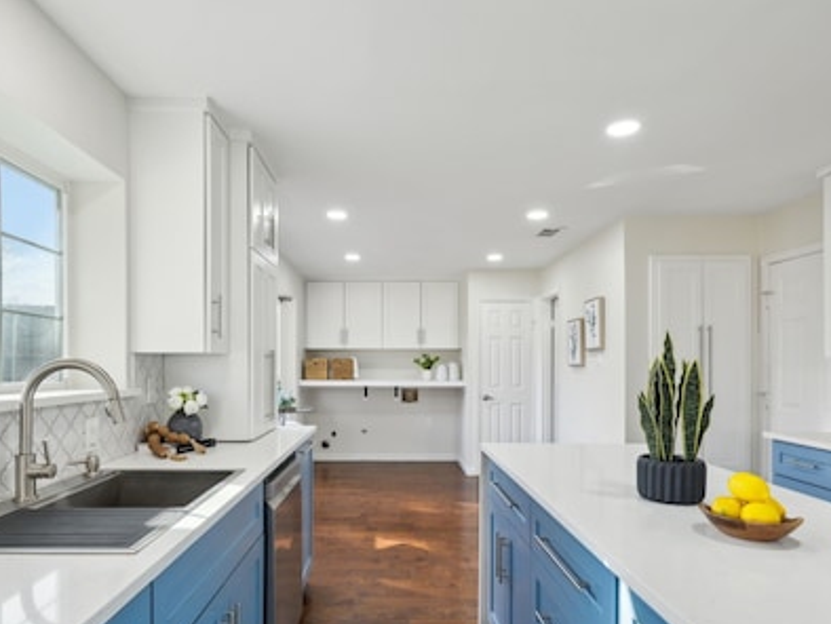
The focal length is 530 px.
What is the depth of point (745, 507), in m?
1.106
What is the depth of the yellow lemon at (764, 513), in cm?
108.7
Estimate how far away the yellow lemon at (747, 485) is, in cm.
115.4
